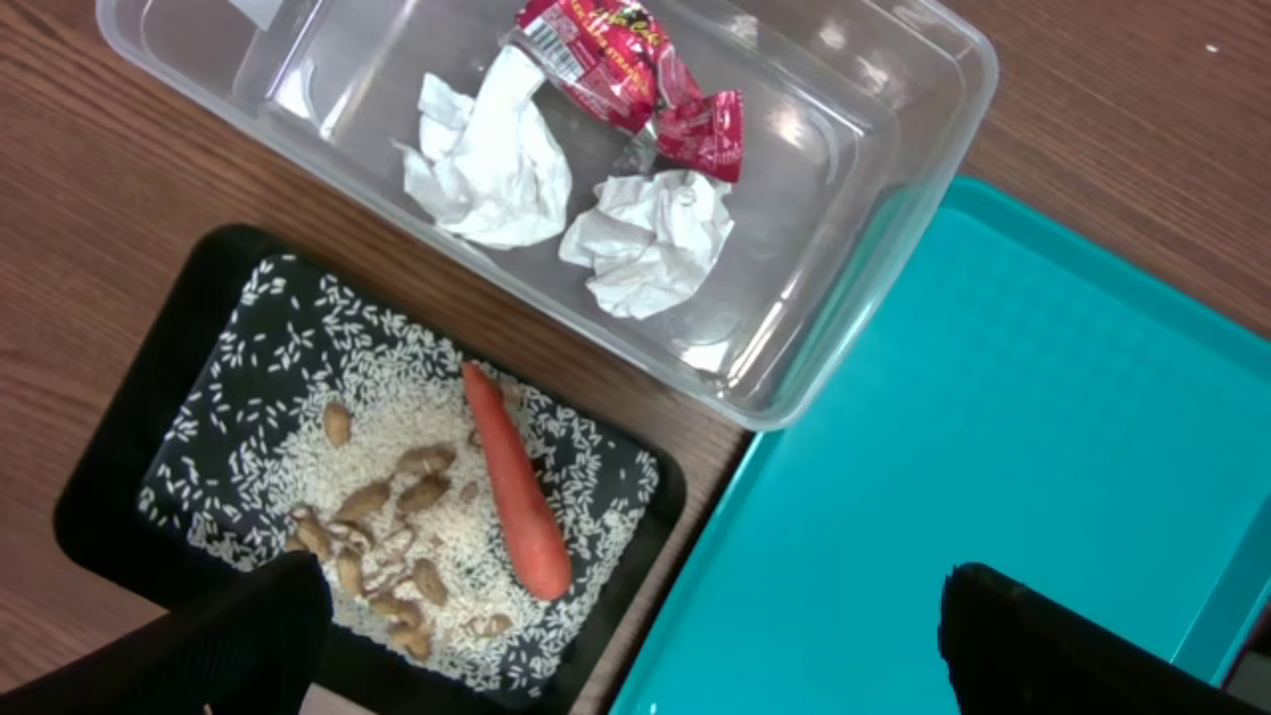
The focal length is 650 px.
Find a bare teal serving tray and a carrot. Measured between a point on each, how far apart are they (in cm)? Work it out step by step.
Bare teal serving tray: at (1029, 437), depth: about 36.8 cm
Carrot: at (531, 533), depth: about 32.8 cm
Offset across the image: about 28.3 cm
Depth offset = 36.8 - 32.8 = 4.0 cm
Total distance = sqrt(offset across the image^2 + depth offset^2) = sqrt(28.3^2 + 4.0^2) = 28.6 cm
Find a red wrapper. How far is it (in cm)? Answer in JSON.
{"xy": [602, 48], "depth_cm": 31.9}
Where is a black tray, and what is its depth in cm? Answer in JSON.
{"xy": [140, 555], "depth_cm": 34.4}
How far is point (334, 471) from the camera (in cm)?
34.7
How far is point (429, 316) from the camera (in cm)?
35.1
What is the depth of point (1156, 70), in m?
0.365
